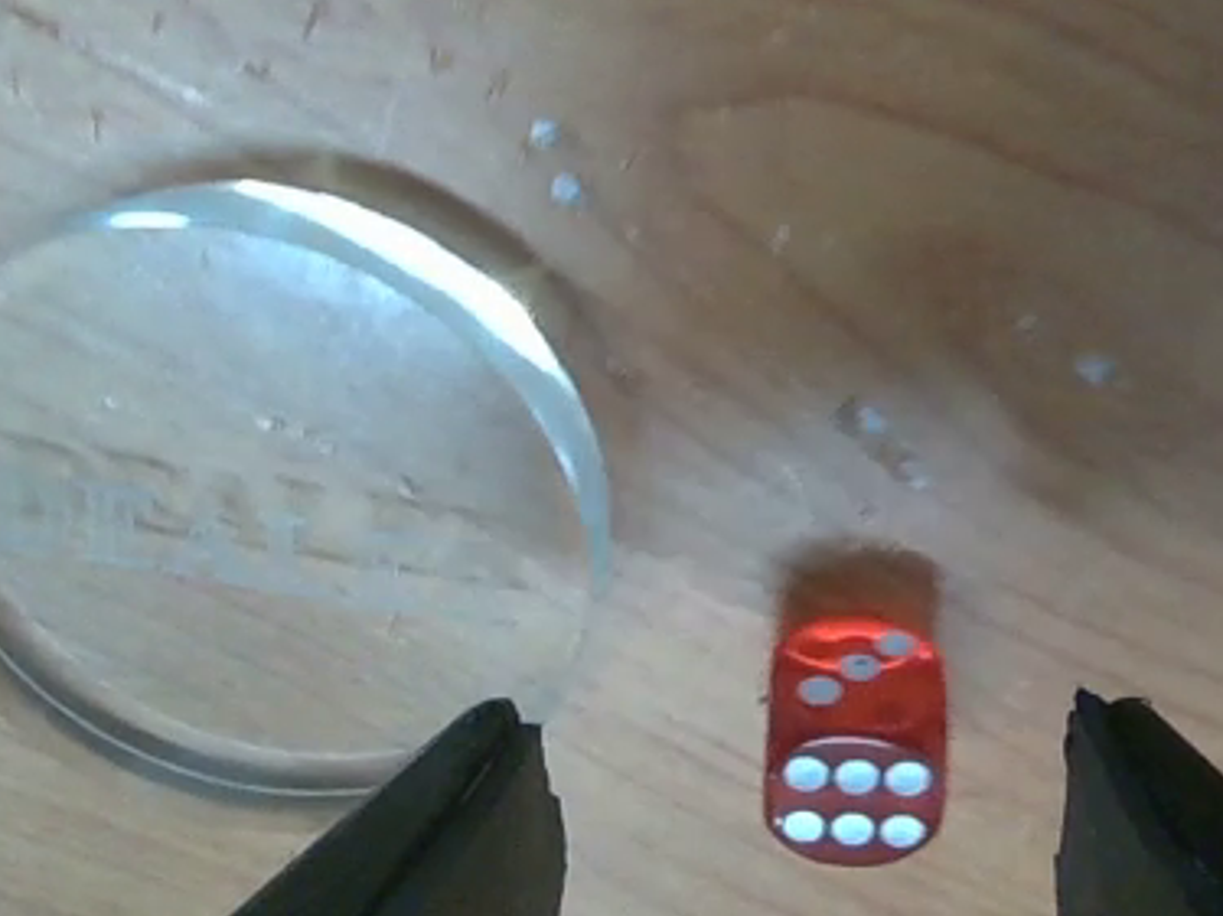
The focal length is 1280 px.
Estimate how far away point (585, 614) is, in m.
0.119
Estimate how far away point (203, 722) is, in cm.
12.5
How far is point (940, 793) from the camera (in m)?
0.111
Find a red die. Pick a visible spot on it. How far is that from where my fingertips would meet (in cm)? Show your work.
Where the fingertips would meet: pixel (805, 766), depth ≈ 9.5 cm
Red die: pixel (859, 699), depth ≈ 11.2 cm
Forward = object depth − fingertip depth = 11.2 − 9.5 = 1.7 cm
Right of the fingertips ≈ 0.5 cm
Down from the fingertips ≈ 0.0 cm
Straight-line distance = √(forward² + right² + down²) = √(1.7² + 0.5² + 0.0²) = 1.8 cm
